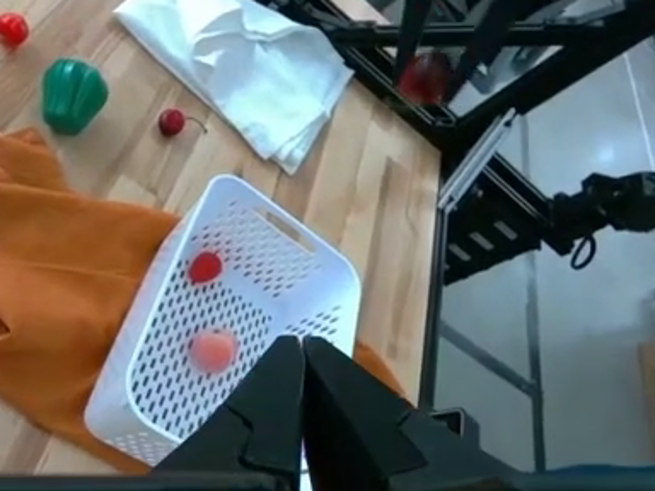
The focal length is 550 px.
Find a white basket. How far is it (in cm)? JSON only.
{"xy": [284, 290], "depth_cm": 47.7}
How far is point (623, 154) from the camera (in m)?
3.96
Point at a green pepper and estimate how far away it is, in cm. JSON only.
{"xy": [75, 87], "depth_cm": 41.6}
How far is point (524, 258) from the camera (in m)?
2.74
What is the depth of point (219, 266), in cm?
44.9
